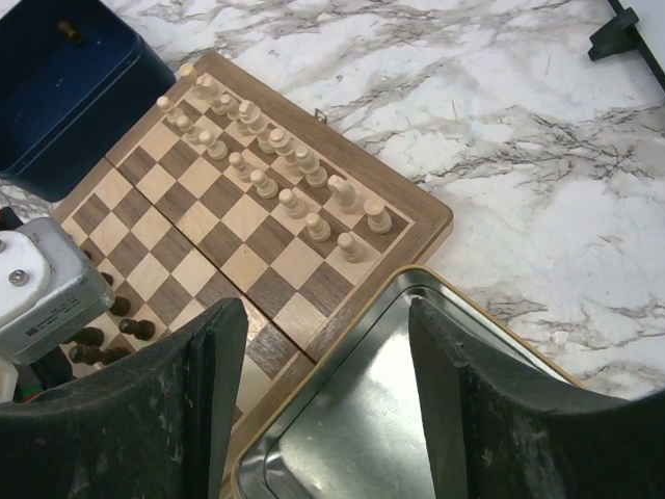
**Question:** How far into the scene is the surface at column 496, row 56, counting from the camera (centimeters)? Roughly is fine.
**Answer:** about 38cm

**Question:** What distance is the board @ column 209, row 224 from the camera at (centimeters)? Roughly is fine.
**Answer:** about 37cm

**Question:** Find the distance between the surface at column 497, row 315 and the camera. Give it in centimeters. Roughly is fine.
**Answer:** about 31cm

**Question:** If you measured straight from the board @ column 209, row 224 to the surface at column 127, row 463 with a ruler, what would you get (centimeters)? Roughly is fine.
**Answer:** about 31cm

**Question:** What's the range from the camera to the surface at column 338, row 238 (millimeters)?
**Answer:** about 305mm

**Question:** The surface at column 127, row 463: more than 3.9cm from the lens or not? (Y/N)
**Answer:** Y

